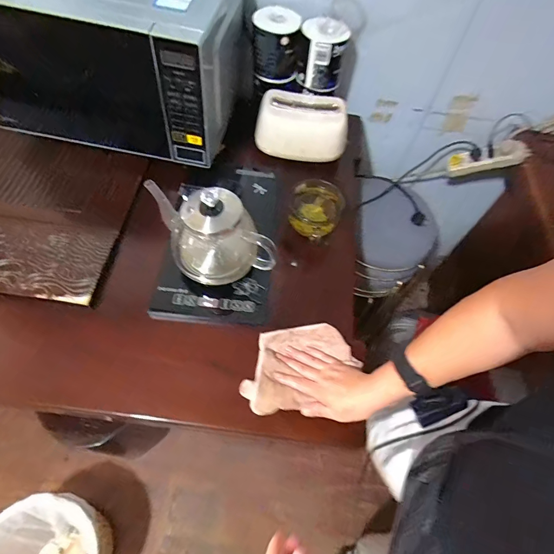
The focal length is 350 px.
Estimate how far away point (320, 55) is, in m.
0.665
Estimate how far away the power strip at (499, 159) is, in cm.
81.1
